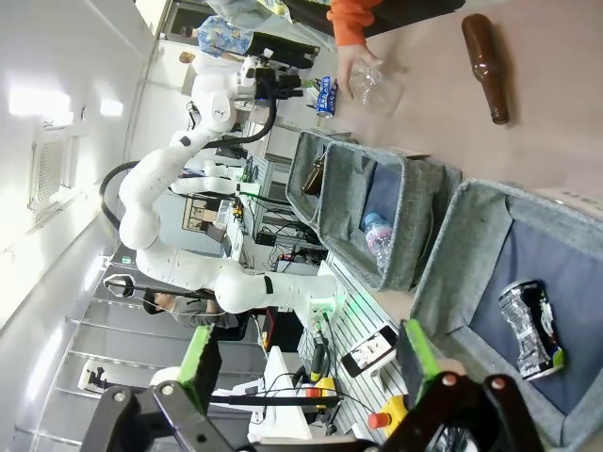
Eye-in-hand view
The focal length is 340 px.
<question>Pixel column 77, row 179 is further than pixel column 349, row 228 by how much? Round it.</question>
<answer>237 cm.</answer>
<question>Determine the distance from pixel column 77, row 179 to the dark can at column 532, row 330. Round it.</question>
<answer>398 cm.</answer>
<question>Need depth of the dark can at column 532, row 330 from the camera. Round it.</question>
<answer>29 cm.</answer>
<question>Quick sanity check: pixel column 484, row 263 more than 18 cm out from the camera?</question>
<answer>Yes.</answer>
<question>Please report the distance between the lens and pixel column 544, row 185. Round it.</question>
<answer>34 cm.</answer>
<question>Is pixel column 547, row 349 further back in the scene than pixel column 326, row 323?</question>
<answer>No.</answer>
